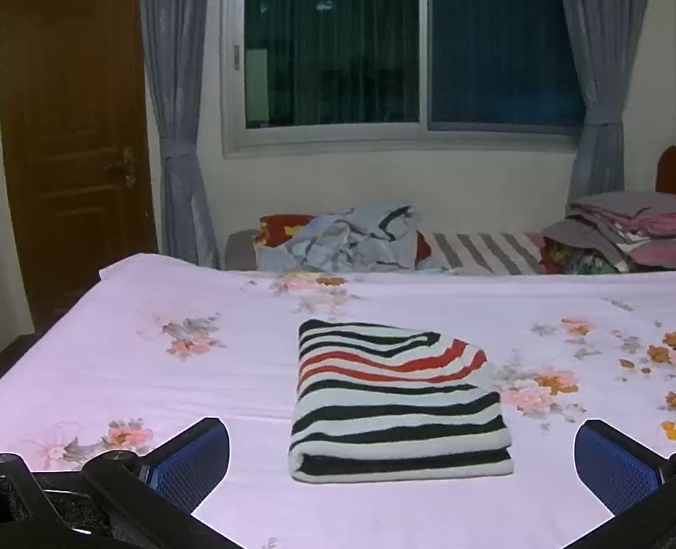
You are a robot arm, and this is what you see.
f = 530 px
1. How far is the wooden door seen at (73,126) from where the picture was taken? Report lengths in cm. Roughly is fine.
224 centimeters
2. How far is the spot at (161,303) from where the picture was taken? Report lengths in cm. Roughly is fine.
87 centimeters
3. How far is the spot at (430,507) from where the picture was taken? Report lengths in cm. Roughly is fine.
44 centimeters
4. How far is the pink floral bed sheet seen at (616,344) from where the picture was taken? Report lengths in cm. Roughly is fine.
72 centimeters
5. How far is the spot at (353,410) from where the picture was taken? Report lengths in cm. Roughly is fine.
53 centimeters
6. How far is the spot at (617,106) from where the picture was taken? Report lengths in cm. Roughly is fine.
212 centimeters
